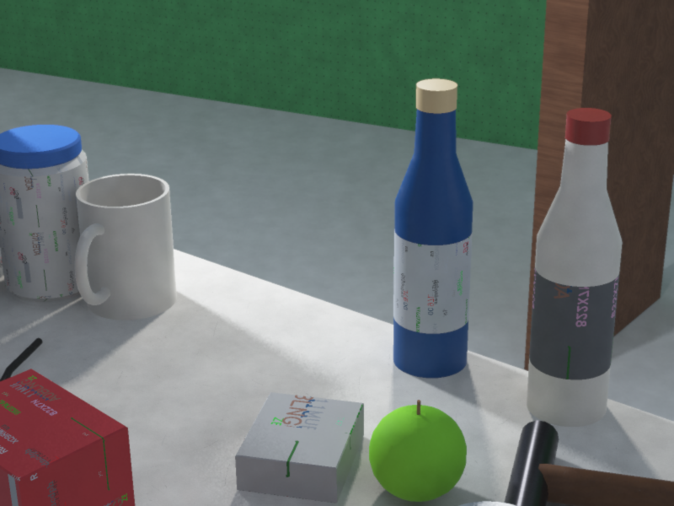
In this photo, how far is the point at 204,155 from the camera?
4179 millimetres

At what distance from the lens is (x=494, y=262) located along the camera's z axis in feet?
11.123

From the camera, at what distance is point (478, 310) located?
3132 millimetres

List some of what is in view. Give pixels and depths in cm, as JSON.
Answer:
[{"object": "box", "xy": [301, 447], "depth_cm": 85.0}, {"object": "bottle", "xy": [432, 244], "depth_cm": 94.0}]

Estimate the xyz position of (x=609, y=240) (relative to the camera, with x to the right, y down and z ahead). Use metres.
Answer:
(0.190, -0.009, 0.870)

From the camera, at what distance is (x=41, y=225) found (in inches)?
42.55

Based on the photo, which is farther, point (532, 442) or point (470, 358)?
point (470, 358)

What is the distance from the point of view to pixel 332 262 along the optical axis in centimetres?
340.0

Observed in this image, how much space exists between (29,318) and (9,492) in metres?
0.505

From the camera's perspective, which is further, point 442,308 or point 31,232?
point 31,232

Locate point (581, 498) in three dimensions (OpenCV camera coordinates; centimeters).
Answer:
(16.0, 16.1, 81.9)

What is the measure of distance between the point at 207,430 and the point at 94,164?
3289 millimetres

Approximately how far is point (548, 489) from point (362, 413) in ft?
0.488

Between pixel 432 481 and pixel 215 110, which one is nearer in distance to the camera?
pixel 432 481

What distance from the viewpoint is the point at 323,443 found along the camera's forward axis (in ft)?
2.802

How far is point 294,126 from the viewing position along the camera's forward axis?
175.15 inches

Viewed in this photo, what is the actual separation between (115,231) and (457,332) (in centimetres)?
30.0

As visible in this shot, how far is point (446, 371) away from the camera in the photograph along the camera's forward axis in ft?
3.242
